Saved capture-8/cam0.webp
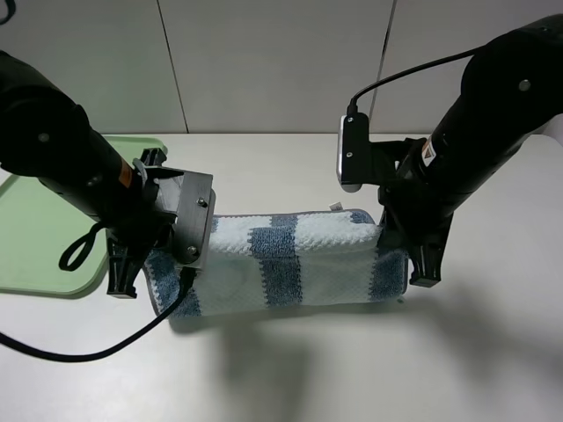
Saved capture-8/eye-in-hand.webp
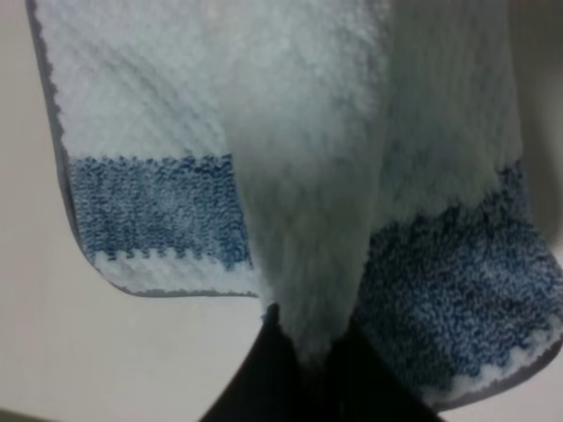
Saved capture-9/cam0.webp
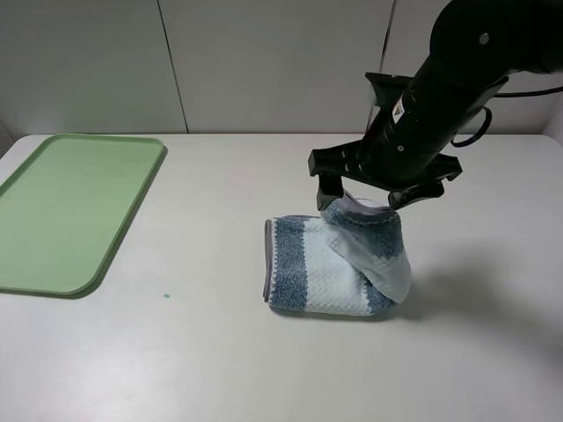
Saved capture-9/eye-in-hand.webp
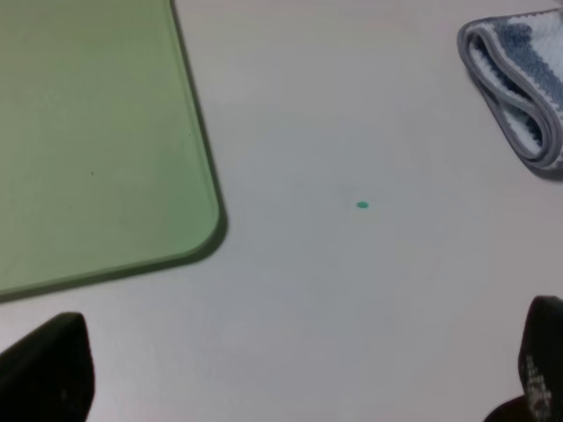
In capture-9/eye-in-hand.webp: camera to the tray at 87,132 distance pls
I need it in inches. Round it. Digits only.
16

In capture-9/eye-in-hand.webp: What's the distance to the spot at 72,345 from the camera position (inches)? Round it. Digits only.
4

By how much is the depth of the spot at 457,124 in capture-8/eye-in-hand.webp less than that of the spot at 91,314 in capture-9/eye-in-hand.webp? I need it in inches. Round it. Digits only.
7

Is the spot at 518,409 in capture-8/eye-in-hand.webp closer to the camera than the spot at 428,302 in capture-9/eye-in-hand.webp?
yes

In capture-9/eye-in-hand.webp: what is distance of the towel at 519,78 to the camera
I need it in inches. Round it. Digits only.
17

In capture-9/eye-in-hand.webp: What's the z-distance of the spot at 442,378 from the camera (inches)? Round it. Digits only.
13

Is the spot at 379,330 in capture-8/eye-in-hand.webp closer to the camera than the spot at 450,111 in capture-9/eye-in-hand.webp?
yes

